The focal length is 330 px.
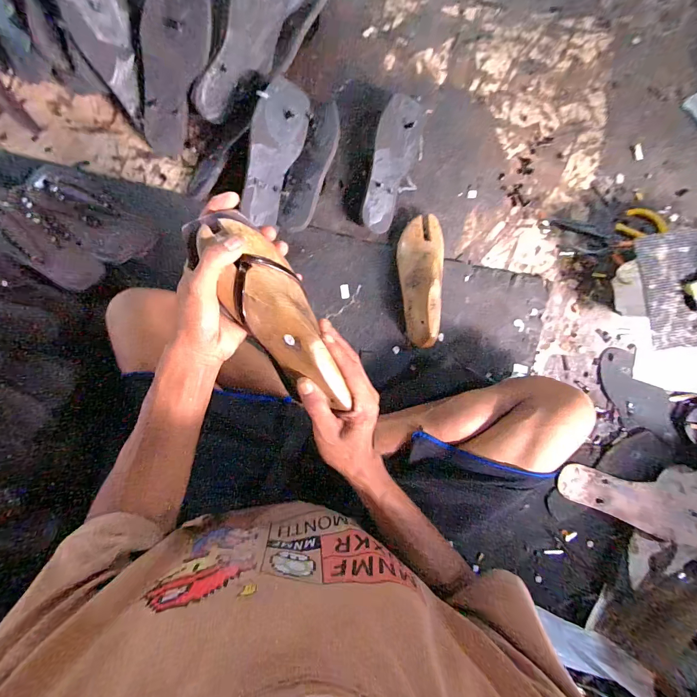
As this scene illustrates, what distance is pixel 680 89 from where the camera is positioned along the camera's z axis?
63.2 cm

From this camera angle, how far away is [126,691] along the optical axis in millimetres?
178

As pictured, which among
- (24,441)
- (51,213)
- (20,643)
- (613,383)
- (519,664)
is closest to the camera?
(20,643)

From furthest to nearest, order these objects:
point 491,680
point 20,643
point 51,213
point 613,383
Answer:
point 613,383 → point 51,213 → point 491,680 → point 20,643

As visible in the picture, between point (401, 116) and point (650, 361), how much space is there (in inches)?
29.43

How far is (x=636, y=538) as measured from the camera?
58.1cm

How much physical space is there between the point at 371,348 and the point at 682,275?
49.8 centimetres

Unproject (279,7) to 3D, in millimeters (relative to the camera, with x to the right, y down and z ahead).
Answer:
(-109, -537, 513)

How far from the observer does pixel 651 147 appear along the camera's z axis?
622 millimetres

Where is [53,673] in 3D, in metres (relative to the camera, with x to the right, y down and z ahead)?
(-0.168, 0.185, 0.186)

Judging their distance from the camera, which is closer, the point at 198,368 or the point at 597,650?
the point at 198,368

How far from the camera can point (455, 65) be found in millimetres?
616

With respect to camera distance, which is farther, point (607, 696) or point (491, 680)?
point (607, 696)

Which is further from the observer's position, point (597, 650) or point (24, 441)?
point (597, 650)

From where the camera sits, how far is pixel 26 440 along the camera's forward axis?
468mm

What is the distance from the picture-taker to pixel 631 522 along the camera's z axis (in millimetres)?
583

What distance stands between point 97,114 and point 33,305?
39.0 cm

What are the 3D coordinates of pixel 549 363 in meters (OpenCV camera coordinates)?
(0.373, 0.028, 0.605)

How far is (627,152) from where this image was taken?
0.63 m

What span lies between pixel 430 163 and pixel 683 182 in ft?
1.61

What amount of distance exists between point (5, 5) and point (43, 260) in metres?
0.41

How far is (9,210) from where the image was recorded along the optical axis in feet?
1.59

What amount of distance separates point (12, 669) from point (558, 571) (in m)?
0.73
